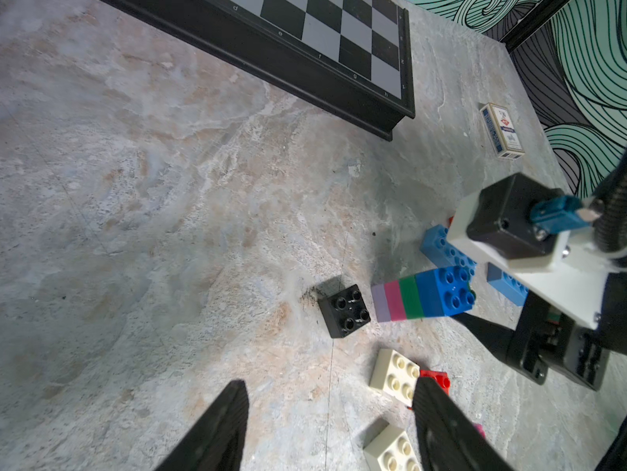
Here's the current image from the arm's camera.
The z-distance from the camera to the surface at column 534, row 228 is 0.135 meters.
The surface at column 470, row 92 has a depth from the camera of 0.459 meters.
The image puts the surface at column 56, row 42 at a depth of 0.207 meters.
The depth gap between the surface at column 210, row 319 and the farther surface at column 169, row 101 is 0.039 meters.
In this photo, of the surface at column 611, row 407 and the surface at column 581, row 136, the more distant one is the surface at column 581, row 136.
